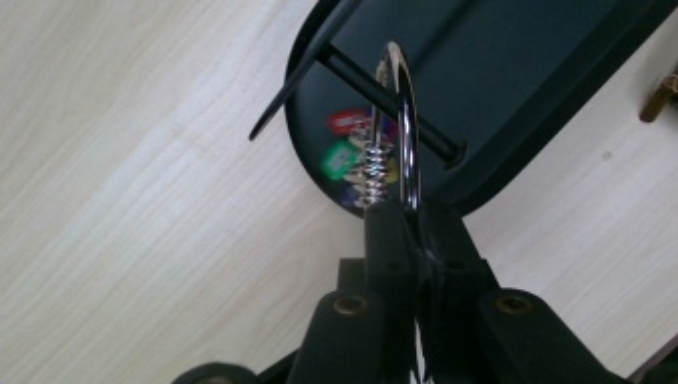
Q: Estimate the camera's range to the point at (57, 318). (in cm) Format: JSON
A: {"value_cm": 30.3}
Q: How far back from the lens is the point at (107, 105) in cm? Format: JSON
A: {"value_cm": 27.6}
Q: Depth estimate for the point at (210, 103), please. (in cm) Format: JSON
A: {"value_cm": 27.7}
